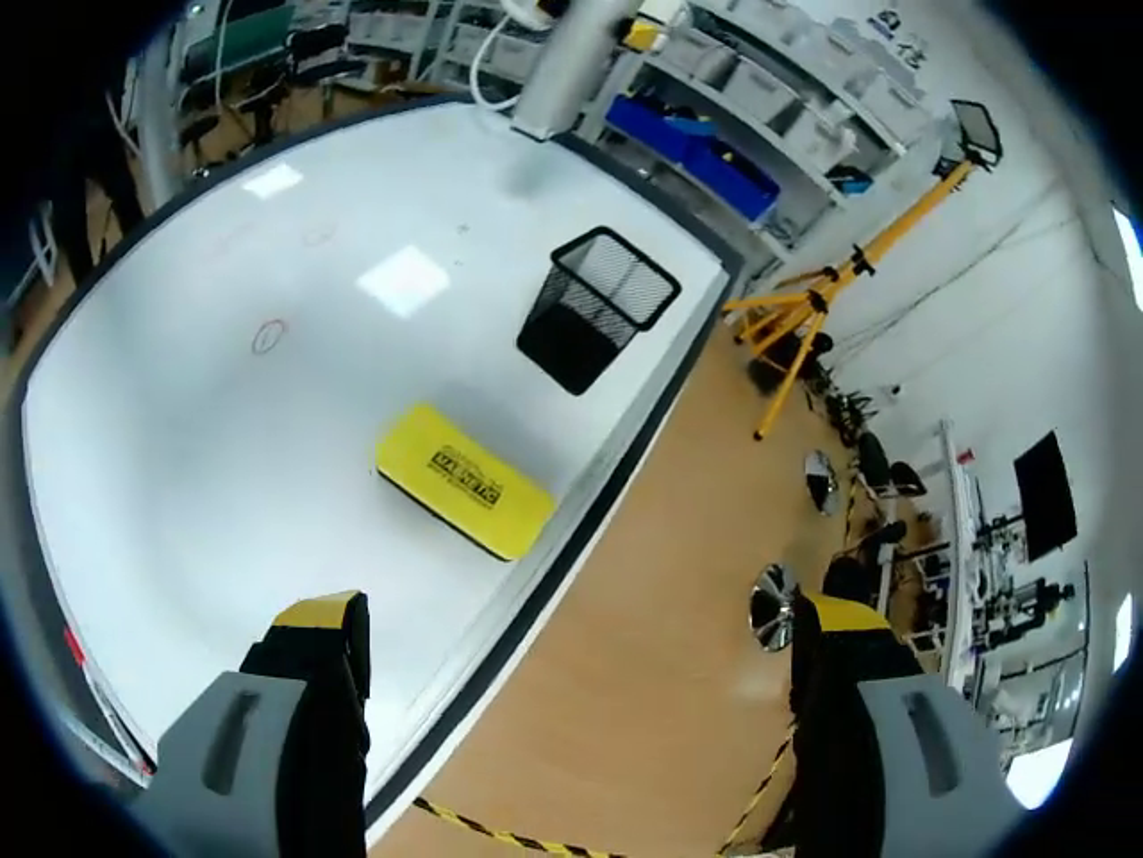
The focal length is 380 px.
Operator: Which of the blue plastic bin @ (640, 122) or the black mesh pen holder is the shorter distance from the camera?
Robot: The black mesh pen holder is nearer the lens.
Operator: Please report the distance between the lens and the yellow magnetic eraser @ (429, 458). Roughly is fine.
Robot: It's 209 mm away.
